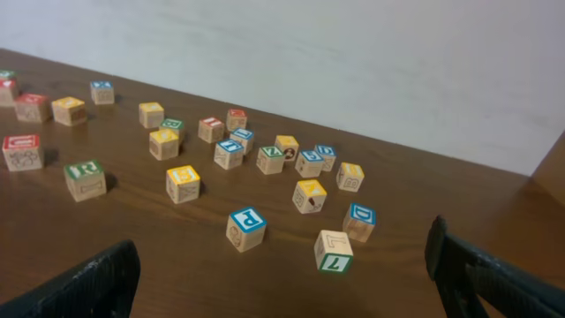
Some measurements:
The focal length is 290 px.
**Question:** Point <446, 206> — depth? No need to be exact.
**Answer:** About 46 centimetres

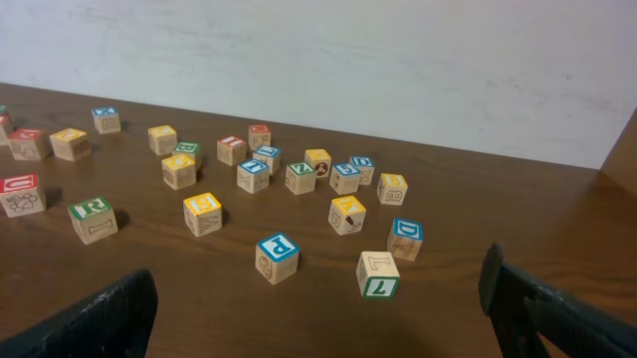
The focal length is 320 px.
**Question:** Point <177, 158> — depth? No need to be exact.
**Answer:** About 40 centimetres

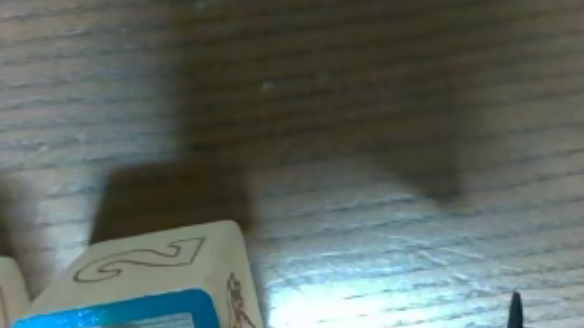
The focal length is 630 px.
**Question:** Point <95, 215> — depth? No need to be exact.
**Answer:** About 12 centimetres

